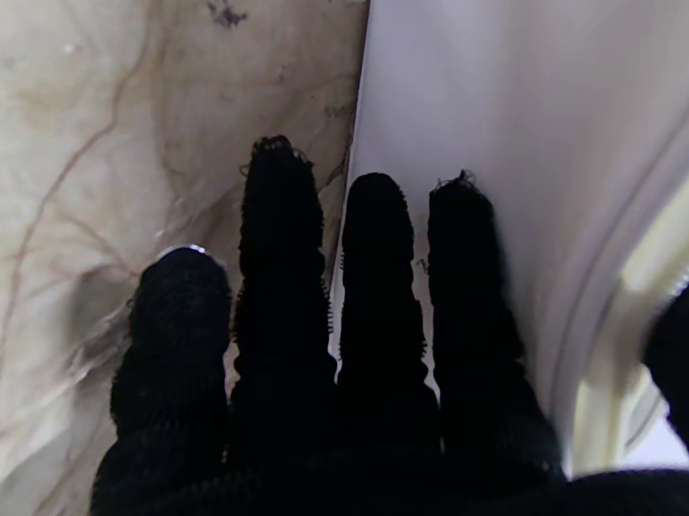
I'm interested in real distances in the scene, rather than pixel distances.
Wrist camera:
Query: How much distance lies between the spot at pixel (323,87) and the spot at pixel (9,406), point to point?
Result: ~4.6in
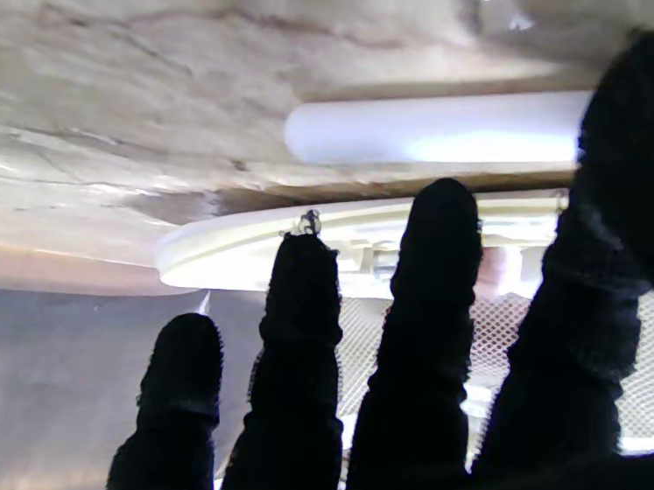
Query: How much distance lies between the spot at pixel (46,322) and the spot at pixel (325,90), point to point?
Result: ~16.7in
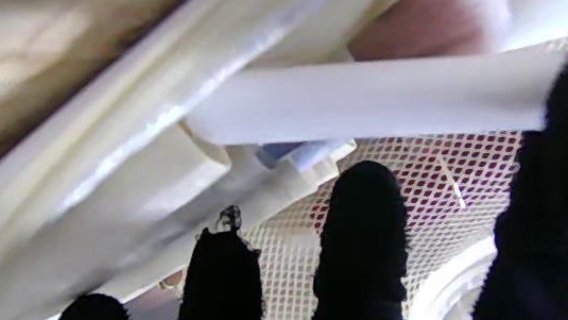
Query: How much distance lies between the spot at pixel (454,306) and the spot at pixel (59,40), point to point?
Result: ~7.8in
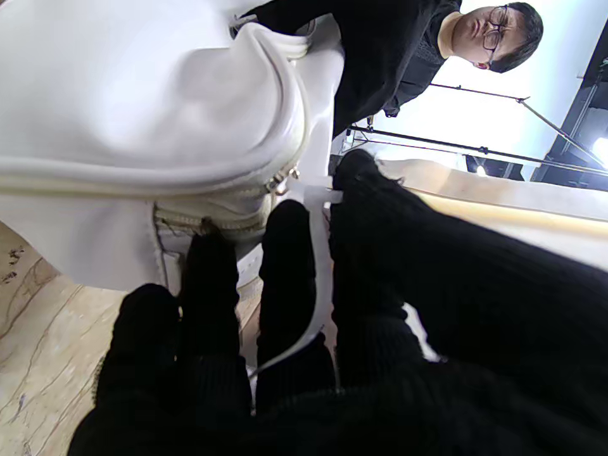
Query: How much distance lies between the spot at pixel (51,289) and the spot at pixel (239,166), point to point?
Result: ~7.2in
